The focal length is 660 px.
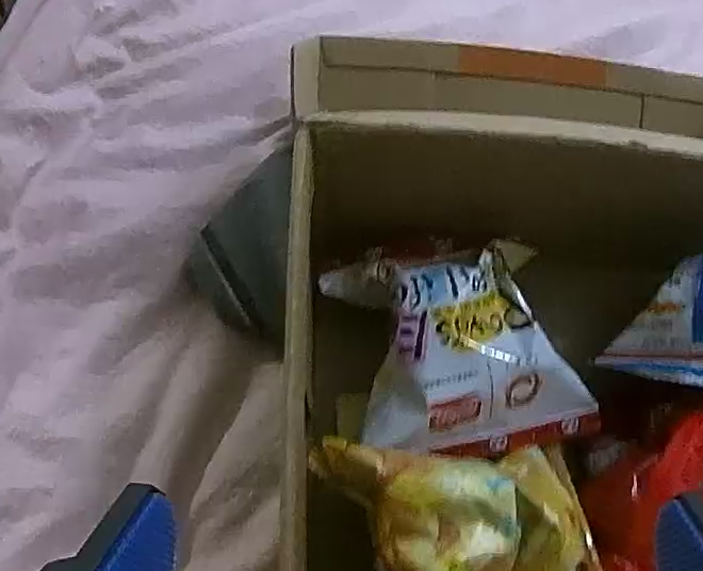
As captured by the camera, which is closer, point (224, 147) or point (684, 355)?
point (684, 355)

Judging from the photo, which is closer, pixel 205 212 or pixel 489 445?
pixel 489 445

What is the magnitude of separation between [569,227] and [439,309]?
81 mm

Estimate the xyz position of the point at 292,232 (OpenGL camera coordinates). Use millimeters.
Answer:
(-19, 17, -208)

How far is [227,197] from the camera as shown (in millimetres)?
380

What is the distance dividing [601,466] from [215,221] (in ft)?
0.765

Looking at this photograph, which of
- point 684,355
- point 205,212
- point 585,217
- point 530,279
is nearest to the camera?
point 684,355

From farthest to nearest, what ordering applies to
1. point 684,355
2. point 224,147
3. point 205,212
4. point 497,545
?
point 224,147 → point 205,212 → point 684,355 → point 497,545

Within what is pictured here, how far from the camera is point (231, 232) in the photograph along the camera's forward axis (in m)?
0.345

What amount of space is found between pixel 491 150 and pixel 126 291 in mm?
209

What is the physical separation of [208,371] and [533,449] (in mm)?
157

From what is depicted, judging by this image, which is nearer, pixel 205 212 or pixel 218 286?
pixel 218 286

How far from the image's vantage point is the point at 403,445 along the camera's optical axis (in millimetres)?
237

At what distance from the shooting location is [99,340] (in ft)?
1.049

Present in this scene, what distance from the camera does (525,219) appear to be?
27.6 centimetres

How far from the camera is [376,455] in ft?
0.700

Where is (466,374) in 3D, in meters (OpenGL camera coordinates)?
(0.042, -0.032, -0.237)

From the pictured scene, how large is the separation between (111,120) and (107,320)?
14.8 centimetres

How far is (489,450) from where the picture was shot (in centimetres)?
24.7

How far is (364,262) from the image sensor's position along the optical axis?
27.0 centimetres

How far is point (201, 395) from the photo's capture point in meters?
0.304

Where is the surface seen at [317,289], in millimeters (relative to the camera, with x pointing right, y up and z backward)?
(-15, -2, -297)

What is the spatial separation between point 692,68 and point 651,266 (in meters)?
0.363
